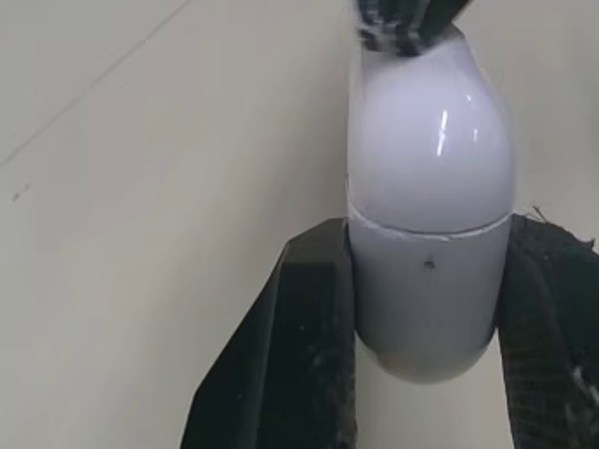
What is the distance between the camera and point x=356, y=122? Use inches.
Its depth is about 3.3 inches.

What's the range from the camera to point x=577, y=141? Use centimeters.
The camera is 29.5 centimeters from point x=577, y=141.

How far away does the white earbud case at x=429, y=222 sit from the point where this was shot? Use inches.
Somewhere near 2.9 inches.

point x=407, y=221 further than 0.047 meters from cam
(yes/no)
yes

